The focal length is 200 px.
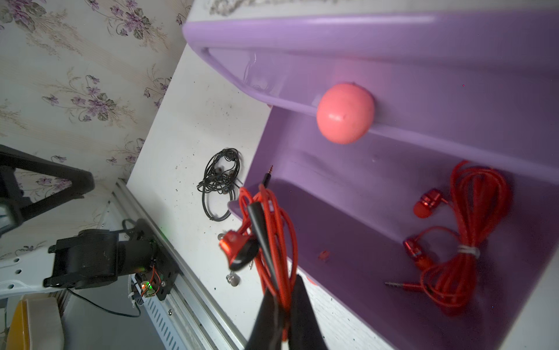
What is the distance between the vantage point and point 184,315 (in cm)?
36.0

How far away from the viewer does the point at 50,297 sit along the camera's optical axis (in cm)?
65.0

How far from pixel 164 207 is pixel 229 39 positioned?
0.47 m

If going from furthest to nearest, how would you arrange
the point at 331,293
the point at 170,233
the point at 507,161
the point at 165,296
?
the point at 170,233, the point at 165,296, the point at 331,293, the point at 507,161

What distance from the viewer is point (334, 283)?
134 mm

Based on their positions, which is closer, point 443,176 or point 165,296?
point 443,176

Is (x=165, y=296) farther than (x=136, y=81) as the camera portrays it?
No

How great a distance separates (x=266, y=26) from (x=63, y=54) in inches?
26.01

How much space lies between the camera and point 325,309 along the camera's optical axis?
9.76 inches

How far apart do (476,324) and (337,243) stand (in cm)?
9.5

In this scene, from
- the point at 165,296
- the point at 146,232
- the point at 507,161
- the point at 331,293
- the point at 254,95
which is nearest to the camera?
the point at 507,161

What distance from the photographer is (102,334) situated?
0.47m

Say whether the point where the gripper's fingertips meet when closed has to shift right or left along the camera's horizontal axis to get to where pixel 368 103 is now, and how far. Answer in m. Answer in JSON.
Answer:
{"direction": "right", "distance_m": 0.033}

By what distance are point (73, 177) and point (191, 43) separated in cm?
15.9

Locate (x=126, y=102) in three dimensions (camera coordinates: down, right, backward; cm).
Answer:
(-19.3, -45.0, -56.8)

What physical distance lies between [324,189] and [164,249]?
39.5cm

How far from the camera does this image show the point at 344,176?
0.618ft

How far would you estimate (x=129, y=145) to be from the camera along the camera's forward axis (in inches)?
23.93

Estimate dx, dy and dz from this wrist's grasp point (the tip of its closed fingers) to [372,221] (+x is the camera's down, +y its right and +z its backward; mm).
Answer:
(-12, 79, -77)

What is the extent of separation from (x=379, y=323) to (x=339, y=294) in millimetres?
24

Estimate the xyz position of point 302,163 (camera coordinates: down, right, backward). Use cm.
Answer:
(-1.1, 2.3, -21.0)

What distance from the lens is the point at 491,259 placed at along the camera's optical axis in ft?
0.41

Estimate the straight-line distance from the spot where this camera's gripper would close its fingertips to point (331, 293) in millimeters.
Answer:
45

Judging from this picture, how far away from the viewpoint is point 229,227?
352mm

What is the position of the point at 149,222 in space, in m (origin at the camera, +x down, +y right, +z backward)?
(0.110, -0.321, -0.477)

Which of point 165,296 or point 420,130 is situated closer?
point 420,130

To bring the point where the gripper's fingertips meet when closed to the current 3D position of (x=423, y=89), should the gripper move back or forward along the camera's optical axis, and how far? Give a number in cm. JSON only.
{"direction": "back", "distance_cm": 3.5}
